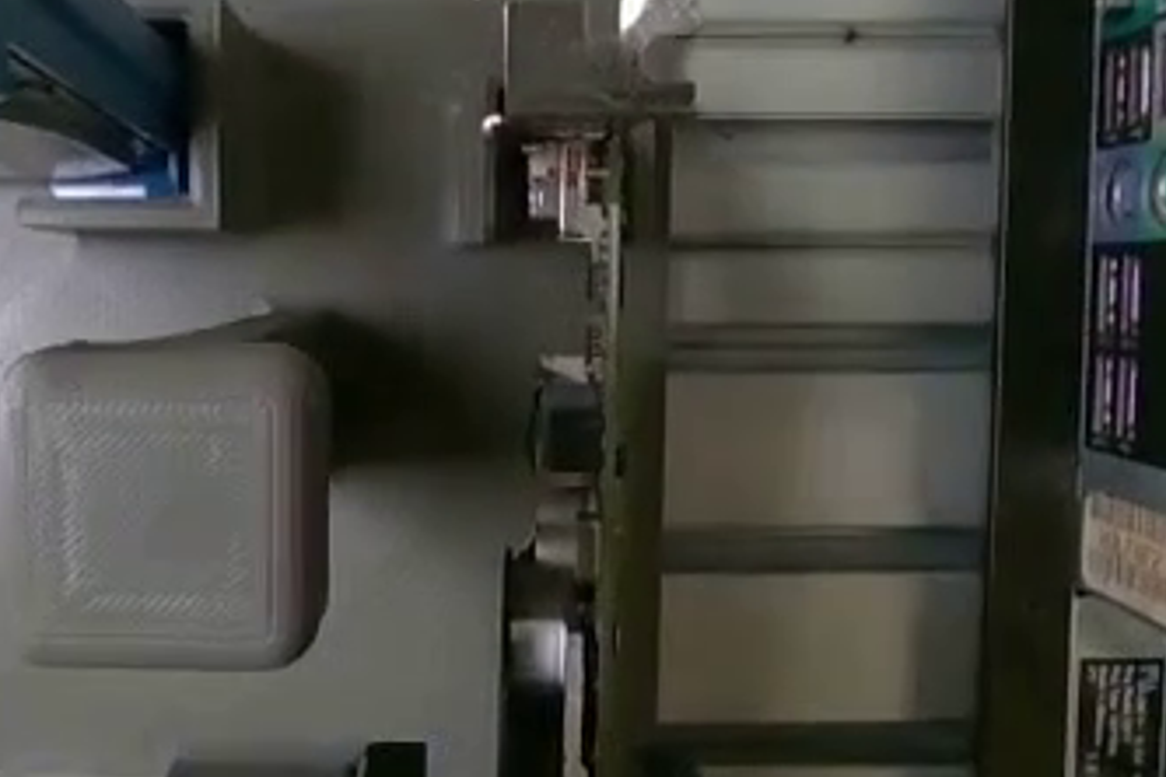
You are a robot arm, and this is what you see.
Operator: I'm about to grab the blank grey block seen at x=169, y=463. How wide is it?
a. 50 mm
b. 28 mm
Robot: b. 28 mm
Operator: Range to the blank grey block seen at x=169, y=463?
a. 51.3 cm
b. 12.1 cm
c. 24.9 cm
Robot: b. 12.1 cm
